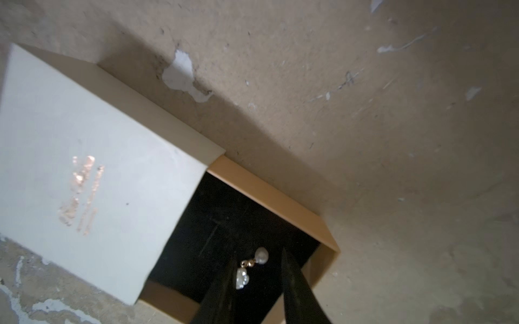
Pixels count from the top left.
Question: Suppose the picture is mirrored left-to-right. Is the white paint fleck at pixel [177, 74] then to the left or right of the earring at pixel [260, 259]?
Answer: Right

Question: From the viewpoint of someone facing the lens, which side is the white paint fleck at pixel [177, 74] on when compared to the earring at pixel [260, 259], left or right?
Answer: Right

